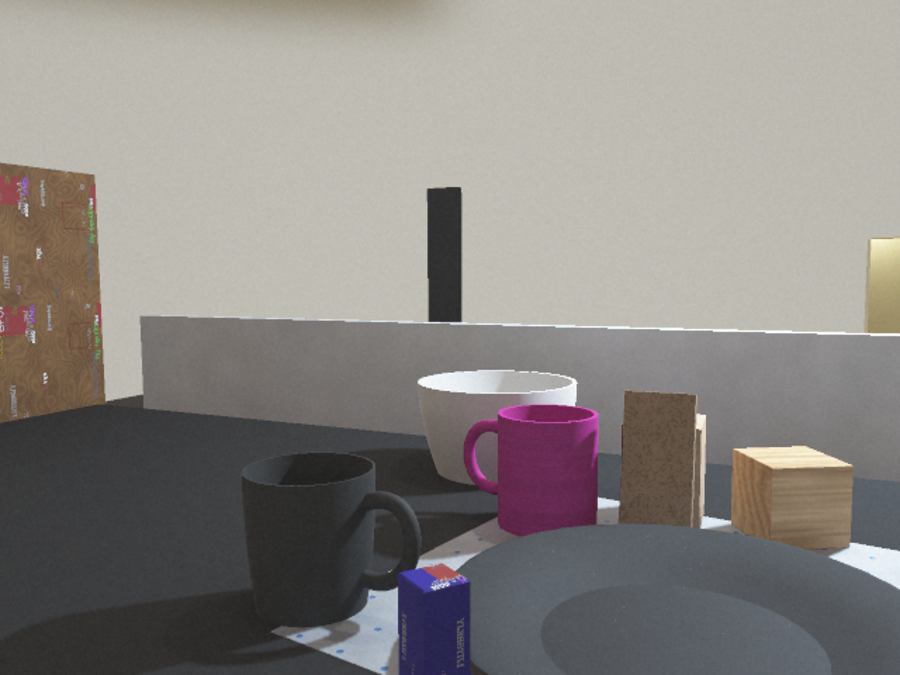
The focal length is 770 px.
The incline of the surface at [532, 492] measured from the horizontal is 90 deg.
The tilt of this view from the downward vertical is 85 deg.
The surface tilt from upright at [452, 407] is 5 deg.
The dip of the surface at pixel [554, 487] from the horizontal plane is 90 deg.
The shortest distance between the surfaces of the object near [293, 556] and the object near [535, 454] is 13.4 centimeters.
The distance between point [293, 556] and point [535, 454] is 20.5 centimeters.
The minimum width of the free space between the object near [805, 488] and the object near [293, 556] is 26.0 centimeters.
